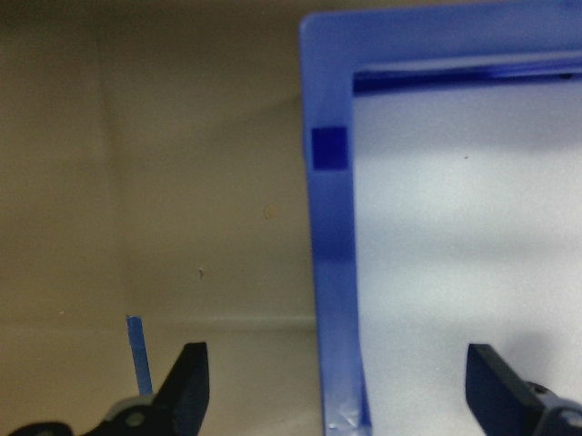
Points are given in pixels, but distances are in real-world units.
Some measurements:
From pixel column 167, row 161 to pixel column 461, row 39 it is 186 millimetres.
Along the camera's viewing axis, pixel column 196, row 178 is 244 millimetres out.
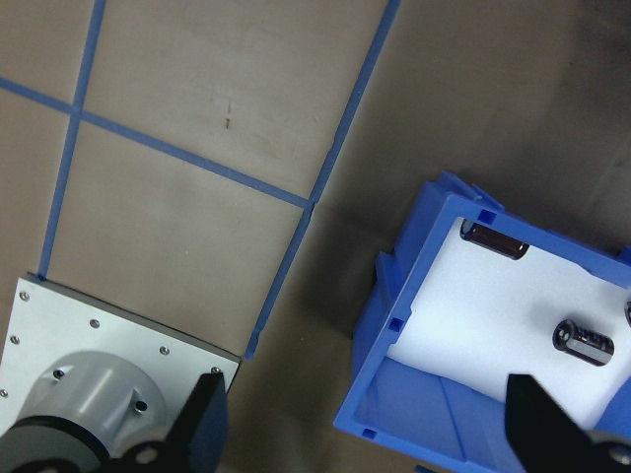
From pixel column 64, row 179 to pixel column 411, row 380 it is 394 millimetres.
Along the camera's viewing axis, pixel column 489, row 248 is 390 millimetres out.
